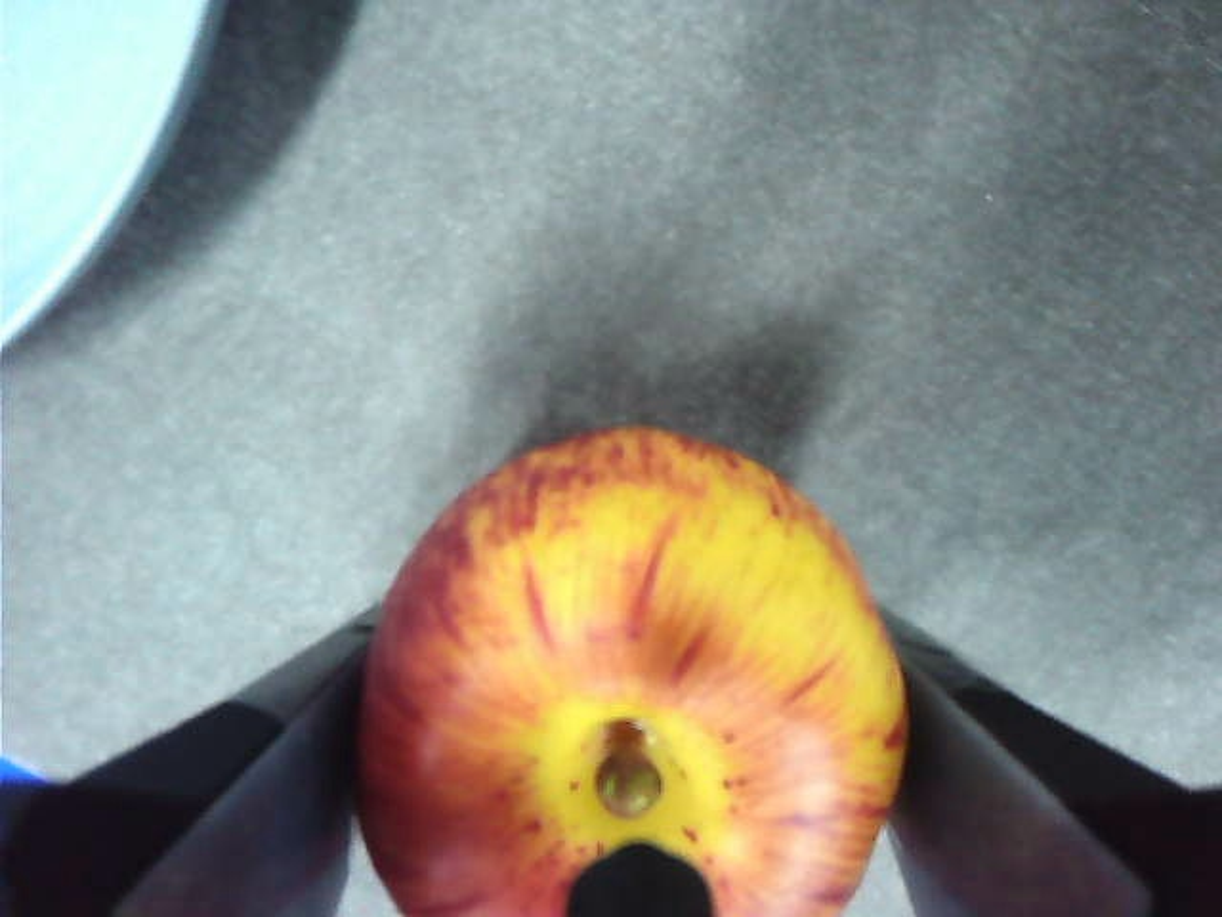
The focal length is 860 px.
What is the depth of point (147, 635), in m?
0.157
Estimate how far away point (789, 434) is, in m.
0.148
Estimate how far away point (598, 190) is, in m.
0.137
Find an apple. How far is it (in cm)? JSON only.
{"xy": [631, 648], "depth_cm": 8.5}
